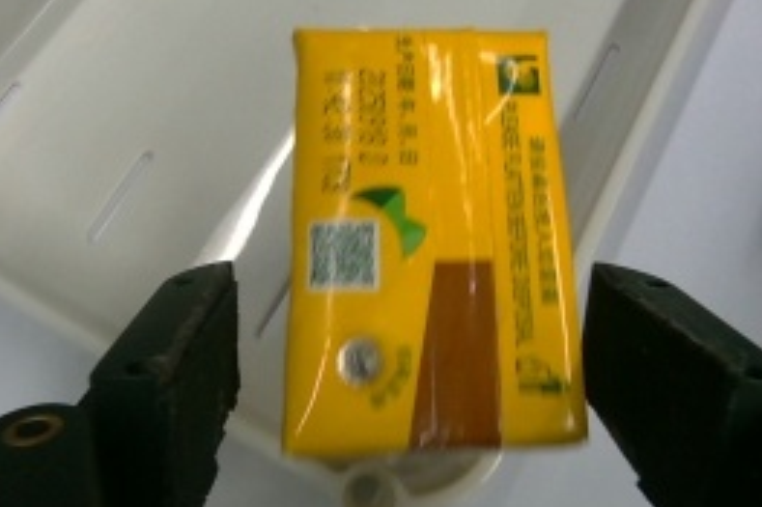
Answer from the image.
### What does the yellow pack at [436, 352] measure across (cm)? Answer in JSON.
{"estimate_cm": 4.3}

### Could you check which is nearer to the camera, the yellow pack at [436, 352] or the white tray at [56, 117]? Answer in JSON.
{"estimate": "yellow pack"}

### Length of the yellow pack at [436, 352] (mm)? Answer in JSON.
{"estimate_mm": 67}

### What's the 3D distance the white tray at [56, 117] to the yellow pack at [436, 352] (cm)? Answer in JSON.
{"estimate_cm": 17.6}

